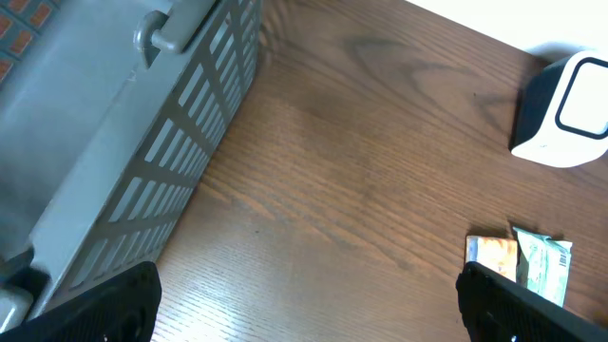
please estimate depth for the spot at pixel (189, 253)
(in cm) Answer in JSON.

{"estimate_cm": 35.3}

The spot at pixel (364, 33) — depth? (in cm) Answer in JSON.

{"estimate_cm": 41.5}

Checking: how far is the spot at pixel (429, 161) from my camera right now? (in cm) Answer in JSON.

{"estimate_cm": 40.3}

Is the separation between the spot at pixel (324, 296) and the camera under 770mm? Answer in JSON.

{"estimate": true}

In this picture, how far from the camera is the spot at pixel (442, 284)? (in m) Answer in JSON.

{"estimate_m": 0.386}

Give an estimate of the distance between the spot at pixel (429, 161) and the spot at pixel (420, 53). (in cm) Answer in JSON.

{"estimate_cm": 14.9}

